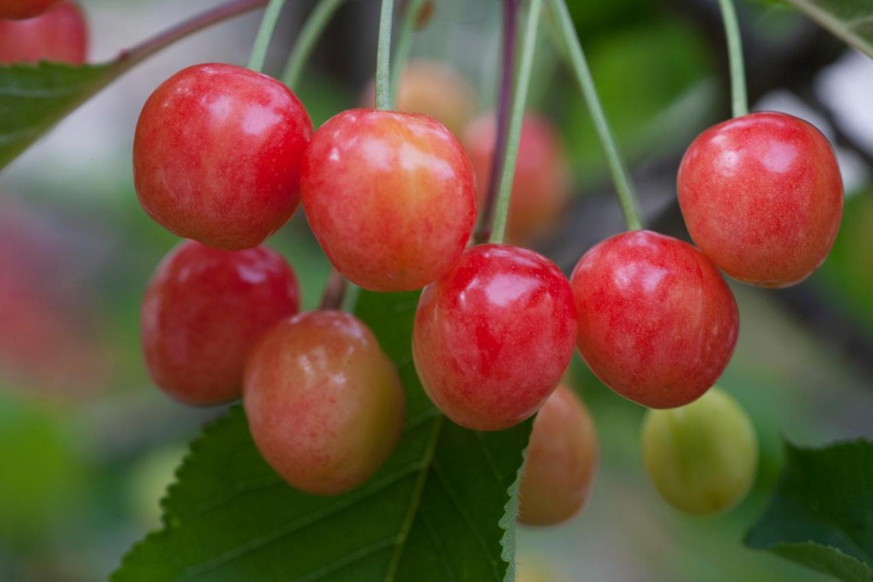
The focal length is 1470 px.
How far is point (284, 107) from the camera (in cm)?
15.6
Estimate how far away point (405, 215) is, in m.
0.148
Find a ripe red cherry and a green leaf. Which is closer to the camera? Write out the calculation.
Ripe red cherry: pixel (221, 155), depth ≈ 15.4 cm
Green leaf: pixel (357, 525), depth ≈ 18.8 cm
Compare the depths: 15.4 < 18.8
Answer: ripe red cherry
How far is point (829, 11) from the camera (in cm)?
18.4
